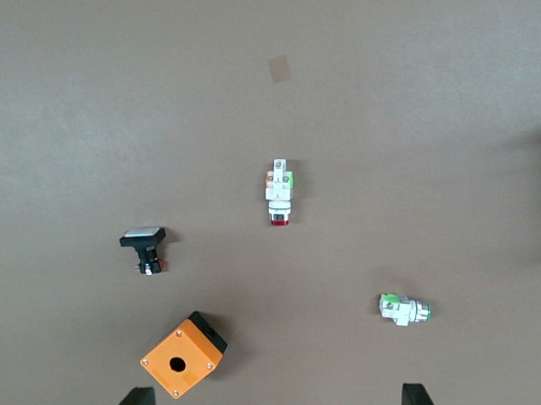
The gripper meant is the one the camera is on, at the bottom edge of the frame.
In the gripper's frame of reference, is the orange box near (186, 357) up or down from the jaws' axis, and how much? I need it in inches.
down 4.9 in
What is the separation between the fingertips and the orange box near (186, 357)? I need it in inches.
16.3 in
